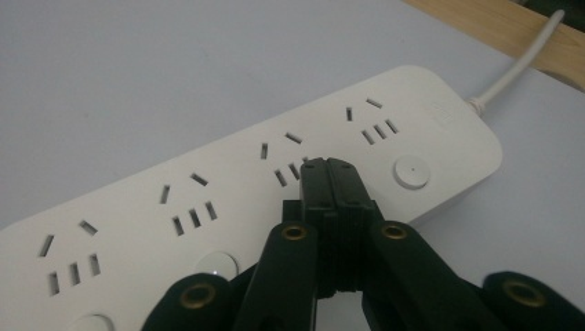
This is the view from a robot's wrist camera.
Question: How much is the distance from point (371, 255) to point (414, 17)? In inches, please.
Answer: 8.3 inches.

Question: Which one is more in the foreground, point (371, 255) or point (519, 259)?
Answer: Point (371, 255).

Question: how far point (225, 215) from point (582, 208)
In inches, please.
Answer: 7.0 inches.

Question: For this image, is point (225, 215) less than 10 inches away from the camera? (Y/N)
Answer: Y.

